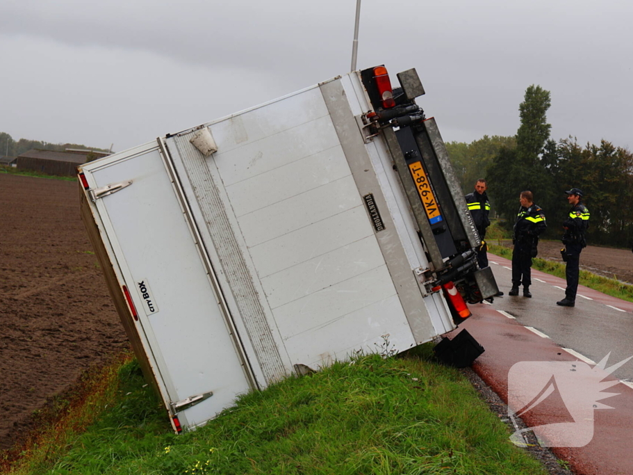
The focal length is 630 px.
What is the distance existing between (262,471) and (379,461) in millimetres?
834

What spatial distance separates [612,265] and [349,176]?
25.1m

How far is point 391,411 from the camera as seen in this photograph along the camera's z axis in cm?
454

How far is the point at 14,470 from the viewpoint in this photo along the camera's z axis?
5848 millimetres

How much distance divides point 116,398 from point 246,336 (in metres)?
2.62

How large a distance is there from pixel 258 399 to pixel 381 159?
2347 mm

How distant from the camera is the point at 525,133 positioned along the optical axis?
66.9m

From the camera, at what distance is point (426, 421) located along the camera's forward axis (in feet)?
14.6

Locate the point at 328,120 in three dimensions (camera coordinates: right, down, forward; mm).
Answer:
(104, -1033, 5603)

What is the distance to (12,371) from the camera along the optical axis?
852 cm

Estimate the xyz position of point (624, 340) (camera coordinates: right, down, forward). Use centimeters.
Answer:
(421, 141, 871)

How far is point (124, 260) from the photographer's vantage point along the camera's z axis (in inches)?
212

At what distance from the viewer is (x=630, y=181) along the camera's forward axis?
49.6 metres

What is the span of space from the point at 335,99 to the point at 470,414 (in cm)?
286

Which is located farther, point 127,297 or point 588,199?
point 588,199

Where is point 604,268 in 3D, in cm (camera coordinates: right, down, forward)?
(1152, 125, 2541)

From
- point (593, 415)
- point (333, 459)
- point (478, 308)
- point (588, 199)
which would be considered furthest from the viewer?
point (588, 199)

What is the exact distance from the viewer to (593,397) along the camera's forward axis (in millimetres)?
5912

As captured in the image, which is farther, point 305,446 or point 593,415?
point 593,415

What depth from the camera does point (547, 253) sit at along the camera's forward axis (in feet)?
111

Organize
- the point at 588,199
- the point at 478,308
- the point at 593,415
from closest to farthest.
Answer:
1. the point at 593,415
2. the point at 478,308
3. the point at 588,199

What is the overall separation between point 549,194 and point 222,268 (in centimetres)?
5750

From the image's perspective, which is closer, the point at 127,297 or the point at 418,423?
the point at 418,423
